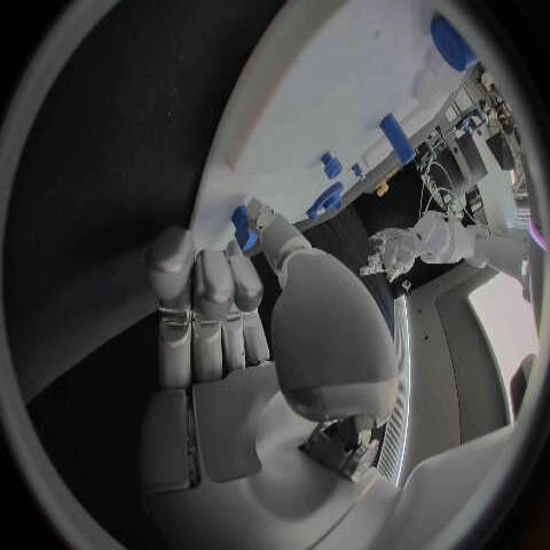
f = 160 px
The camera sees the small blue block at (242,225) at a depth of 117mm.
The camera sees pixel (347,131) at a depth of 85mm.
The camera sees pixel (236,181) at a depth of 93mm.
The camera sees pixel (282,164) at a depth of 83mm.
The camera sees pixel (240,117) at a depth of 50mm.
